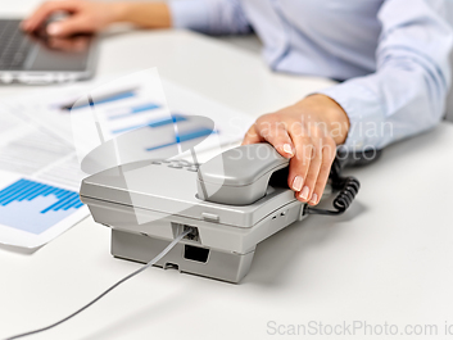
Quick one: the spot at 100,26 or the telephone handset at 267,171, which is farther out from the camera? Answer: The spot at 100,26
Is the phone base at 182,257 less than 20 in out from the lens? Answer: No
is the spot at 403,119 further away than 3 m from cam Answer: No
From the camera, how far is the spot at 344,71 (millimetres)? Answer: About 1338 mm
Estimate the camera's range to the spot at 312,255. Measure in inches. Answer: About 35.1 in
